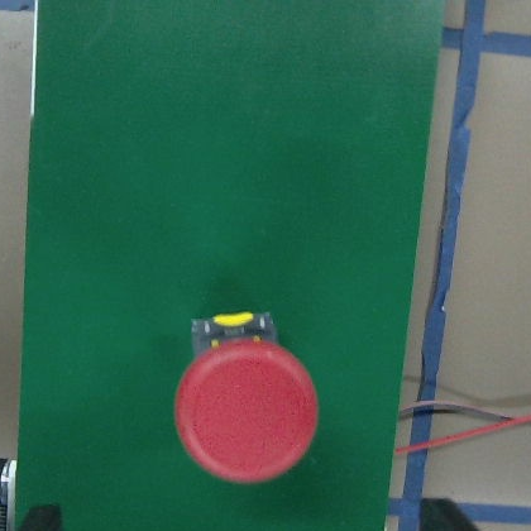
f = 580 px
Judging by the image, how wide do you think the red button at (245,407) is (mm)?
around 41 millimetres
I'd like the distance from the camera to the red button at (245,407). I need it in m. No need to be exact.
around 0.17 metres
